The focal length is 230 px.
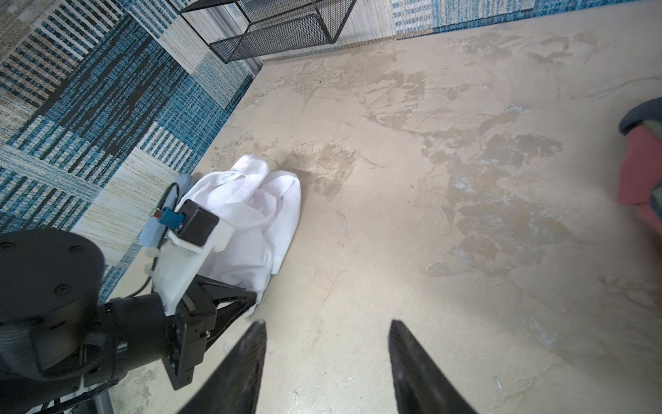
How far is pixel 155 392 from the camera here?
325 mm

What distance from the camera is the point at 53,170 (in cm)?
45.0

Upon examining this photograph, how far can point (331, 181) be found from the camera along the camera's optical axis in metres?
0.343

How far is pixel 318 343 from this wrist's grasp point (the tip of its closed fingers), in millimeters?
182

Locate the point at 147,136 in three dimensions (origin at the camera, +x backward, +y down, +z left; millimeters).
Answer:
(-550, -148, 425)

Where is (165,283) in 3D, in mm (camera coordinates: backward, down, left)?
(-213, 68, 148)

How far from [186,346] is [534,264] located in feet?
0.994

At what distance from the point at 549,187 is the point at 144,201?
0.749m

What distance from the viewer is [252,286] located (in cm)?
30.3

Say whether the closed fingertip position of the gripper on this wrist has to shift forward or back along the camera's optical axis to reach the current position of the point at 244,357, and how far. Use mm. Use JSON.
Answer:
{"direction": "back", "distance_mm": 22}

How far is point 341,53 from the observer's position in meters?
0.484

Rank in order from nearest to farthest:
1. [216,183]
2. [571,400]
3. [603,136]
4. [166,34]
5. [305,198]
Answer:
[571,400]
[603,136]
[216,183]
[305,198]
[166,34]

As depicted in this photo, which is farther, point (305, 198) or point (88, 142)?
point (88, 142)

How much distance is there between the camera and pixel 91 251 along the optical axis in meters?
0.154

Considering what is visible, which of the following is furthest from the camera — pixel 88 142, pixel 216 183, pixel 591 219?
pixel 88 142

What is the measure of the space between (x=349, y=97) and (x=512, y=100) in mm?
233

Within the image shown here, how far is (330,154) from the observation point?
368mm

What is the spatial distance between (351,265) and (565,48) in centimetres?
33.6

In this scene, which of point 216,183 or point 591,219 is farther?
point 216,183

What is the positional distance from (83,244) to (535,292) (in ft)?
1.101

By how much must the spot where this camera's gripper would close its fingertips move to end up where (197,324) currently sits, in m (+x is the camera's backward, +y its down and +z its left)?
(-0.109, 0.048, 0.113)

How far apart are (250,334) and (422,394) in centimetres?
5.7

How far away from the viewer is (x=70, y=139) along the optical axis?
18.03 inches

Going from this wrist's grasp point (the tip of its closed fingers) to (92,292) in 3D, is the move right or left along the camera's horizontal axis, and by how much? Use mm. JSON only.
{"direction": "left", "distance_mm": 145}

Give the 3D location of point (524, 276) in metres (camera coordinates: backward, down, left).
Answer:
(-0.195, 0.057, -0.166)

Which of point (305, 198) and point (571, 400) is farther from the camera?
point (305, 198)

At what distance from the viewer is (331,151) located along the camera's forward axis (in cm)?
37.0
